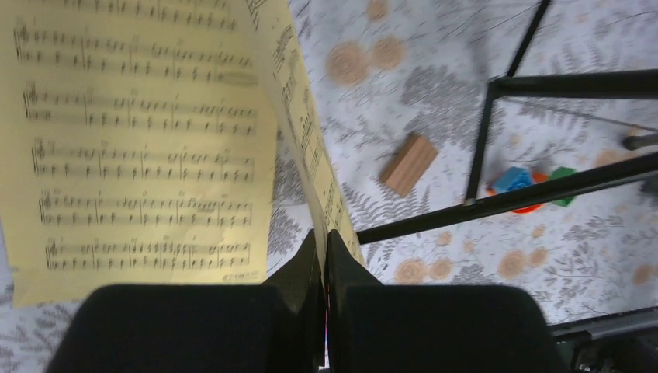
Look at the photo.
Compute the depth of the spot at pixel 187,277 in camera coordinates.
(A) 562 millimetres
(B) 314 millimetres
B
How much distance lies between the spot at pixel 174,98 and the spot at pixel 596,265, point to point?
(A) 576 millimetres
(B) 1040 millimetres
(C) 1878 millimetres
A
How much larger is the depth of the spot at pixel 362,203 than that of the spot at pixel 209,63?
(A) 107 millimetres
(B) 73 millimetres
B
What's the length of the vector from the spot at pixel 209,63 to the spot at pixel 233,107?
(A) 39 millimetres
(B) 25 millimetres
A
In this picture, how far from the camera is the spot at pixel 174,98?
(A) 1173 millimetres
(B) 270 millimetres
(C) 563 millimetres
B
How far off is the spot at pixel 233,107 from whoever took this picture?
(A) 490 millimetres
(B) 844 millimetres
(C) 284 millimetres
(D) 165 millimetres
C
